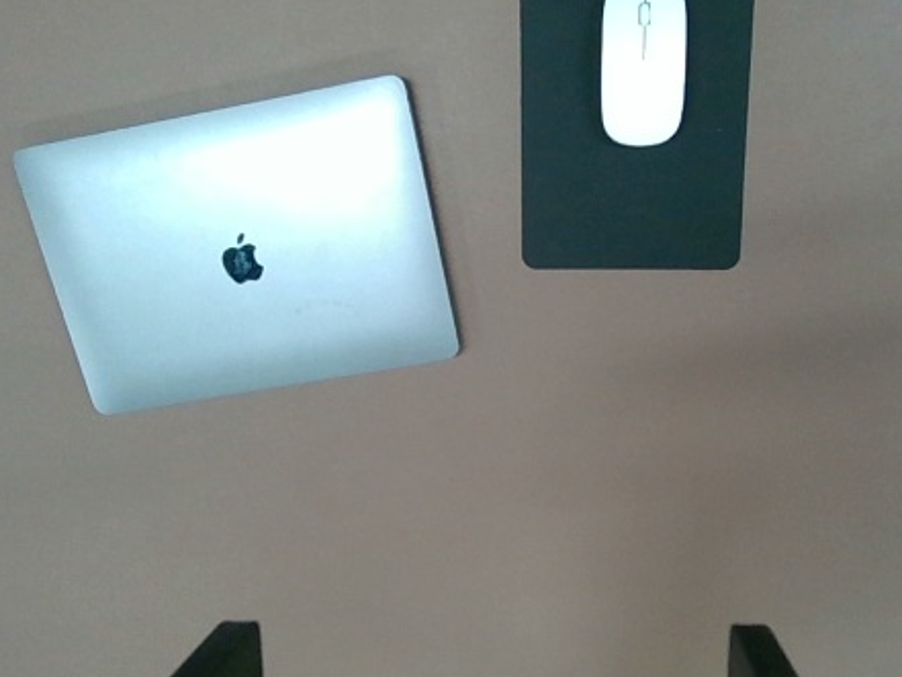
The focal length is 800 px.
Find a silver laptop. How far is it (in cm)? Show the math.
Location: (244, 246)
Edges: (56, 289), (429, 214)
Size in pixels = √((429 - 56)² + (289 - 214)²) = 380 px
True size ≈ 30.4 cm
Distance from the camera = focal length · true size / size in pixels = 800 · 30.4 / 380 = 64.0 cm
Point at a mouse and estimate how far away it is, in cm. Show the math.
Location: (645, 11)
Edges: (602, 60), (684, 60)
Size in pixels = 684 - 602 = 82 px
True size ≈ 5.7 cm
Distance from the camera = focal length · true size / size in pixels = 800 · 5.7 / 82 = 55.6 cm
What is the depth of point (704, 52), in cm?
56.5
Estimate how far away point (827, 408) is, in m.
0.629
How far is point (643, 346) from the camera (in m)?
0.621
